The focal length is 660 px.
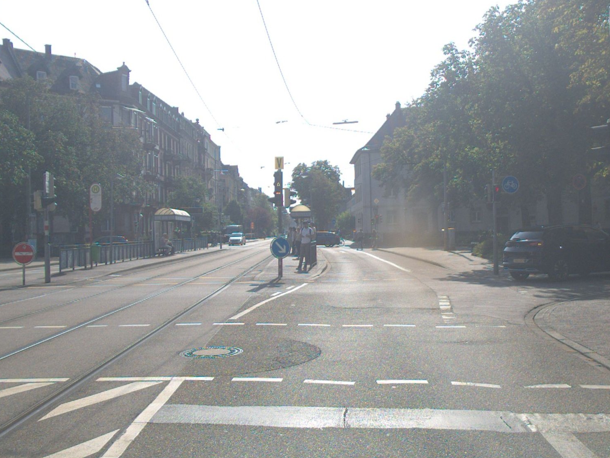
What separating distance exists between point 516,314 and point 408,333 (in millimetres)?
3262

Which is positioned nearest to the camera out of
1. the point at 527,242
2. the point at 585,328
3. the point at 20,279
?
the point at 585,328

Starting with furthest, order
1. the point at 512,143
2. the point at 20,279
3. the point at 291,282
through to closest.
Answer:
the point at 512,143 > the point at 20,279 > the point at 291,282

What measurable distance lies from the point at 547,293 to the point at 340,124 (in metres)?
29.5

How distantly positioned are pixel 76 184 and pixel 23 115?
7358mm

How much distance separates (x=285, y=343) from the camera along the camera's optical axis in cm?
868

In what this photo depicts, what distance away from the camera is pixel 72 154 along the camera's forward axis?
48108 mm

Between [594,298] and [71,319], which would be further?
[594,298]

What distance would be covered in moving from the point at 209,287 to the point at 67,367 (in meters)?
11.0

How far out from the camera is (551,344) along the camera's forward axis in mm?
8791

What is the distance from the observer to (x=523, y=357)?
7867 millimetres

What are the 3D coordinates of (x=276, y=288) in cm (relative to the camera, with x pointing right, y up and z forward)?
(-75, -151, 1763)

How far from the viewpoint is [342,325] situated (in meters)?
10.6

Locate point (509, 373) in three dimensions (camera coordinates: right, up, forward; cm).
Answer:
(219, -147, 700)

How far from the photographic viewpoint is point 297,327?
1024 centimetres

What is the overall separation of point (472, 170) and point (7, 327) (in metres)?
21.9

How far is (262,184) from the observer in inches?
845

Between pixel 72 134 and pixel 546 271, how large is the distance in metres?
41.6

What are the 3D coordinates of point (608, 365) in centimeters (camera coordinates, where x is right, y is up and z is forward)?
(349, -150, 747)

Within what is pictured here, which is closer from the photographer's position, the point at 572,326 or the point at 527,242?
the point at 572,326

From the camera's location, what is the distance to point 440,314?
12038 millimetres

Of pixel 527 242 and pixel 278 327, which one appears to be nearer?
pixel 278 327

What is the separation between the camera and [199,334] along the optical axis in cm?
969
